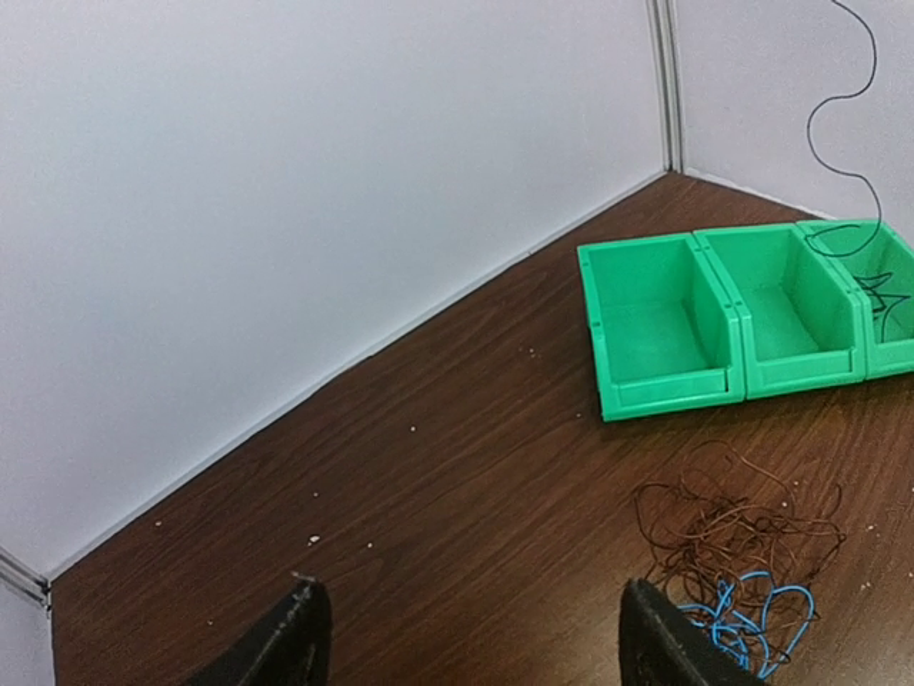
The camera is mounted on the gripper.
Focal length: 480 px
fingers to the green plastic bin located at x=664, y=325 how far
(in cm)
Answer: The green plastic bin located at x=664, y=325 is 42.7 centimeters away.
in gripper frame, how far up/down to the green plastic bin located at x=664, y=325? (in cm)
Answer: The up/down move of the end effector in its own frame that lines it up with the green plastic bin located at x=664, y=325 is 7.3 centimeters down.
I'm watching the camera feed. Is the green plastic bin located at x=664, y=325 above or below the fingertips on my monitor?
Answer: The green plastic bin located at x=664, y=325 appears above the fingertips in the 2D image.
